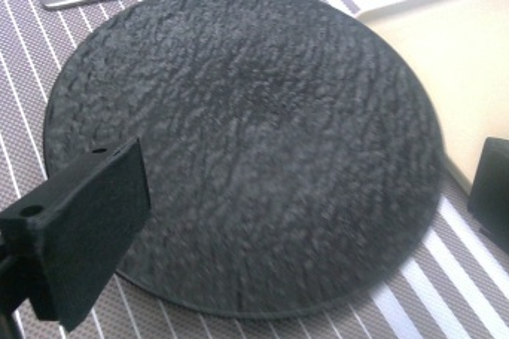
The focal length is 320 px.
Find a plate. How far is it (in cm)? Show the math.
Location: (247, 149)
Edge pixels: (45, 159), (441, 159)
Apparent span = 441 - 45 = 396 px
Real span ≈ 19.7 cm
Depth = focal length × real span / apparent span = 320 × 19.7 / 396 = 15.9 cm
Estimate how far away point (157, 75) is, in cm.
18.3
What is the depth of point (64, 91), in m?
0.16
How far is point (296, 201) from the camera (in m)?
0.16
